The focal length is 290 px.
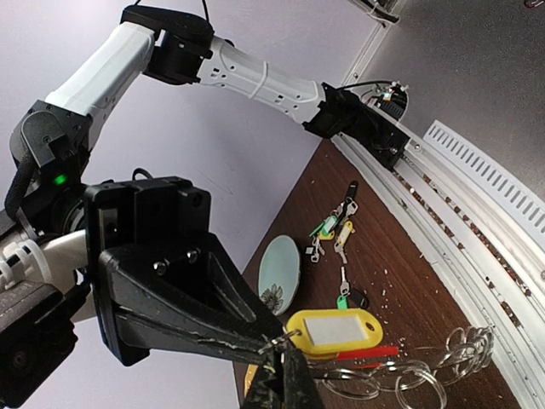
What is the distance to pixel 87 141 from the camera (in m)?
0.206

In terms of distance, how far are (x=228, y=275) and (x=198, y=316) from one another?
33mm

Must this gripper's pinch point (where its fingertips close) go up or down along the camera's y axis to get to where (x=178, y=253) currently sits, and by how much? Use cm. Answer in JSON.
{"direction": "up", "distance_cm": 3.2}

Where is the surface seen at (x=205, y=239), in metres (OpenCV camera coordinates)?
(-0.041, 0.015, 0.152)

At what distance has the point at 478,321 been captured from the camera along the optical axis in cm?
26.9

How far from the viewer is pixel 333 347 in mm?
105

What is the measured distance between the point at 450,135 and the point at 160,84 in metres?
0.584

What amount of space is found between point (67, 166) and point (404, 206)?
43.4cm

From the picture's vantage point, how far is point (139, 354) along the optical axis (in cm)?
13.5

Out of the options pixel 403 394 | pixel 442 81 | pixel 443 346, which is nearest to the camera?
pixel 443 346

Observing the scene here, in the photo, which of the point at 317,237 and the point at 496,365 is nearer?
the point at 496,365

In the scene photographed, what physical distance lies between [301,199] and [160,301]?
2.025 feet

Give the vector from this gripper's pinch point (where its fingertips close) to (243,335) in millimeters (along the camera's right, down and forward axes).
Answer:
(-16, -5, 11)

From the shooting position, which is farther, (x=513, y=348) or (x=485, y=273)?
(x=485, y=273)

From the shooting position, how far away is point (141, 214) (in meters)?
0.129

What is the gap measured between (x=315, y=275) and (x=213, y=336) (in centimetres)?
49.6

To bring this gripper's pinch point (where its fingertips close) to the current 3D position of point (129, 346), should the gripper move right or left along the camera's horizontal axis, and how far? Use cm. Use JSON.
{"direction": "left", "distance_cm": 8.2}

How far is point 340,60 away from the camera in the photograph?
2.049ft

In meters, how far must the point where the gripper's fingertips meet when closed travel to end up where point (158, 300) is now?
0.054

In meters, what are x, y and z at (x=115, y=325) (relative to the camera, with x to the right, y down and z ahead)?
(-0.082, 0.056, 0.119)

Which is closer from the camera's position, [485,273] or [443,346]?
[485,273]

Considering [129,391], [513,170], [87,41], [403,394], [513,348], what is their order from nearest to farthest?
1. [513,348]
2. [513,170]
3. [403,394]
4. [87,41]
5. [129,391]

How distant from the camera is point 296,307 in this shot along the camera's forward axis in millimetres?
610

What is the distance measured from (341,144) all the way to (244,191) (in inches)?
11.92

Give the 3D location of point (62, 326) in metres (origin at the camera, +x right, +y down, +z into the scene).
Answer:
(-0.089, 0.046, 0.087)

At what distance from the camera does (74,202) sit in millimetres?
166

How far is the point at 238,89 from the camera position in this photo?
39.0cm
